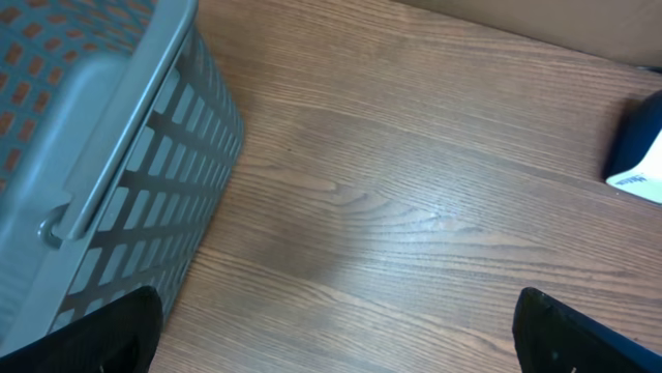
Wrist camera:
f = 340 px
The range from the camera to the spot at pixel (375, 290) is 40.7 cm.
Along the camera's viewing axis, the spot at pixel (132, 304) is 8.2 cm out.
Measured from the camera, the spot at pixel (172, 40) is 15.5 cm away.
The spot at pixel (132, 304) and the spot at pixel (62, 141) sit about 45.0 cm from each other.
